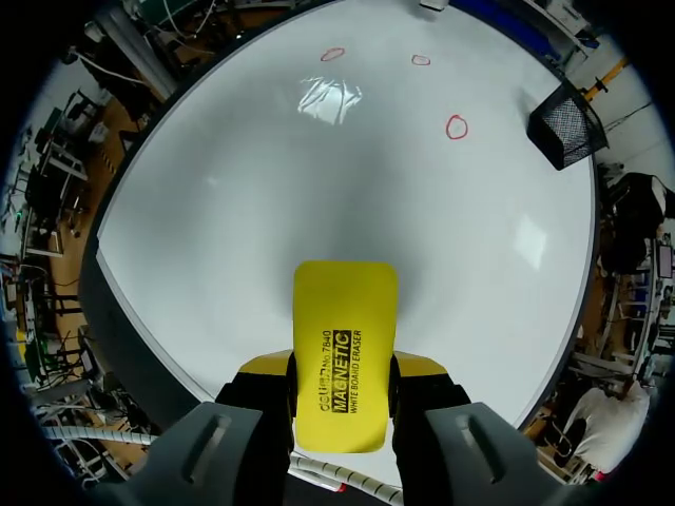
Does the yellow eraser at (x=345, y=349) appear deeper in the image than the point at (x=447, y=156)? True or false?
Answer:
False
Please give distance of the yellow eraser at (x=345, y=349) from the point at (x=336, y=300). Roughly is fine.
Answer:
Between the yellow eraser at (x=345, y=349) and the point at (x=336, y=300), the distance is 22 mm.
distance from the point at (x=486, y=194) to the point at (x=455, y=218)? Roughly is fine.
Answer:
distance from the point at (x=486, y=194) to the point at (x=455, y=218) is roughly 47 mm
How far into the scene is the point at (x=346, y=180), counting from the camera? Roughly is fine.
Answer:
The camera is separated from the point at (x=346, y=180) by 166 mm.
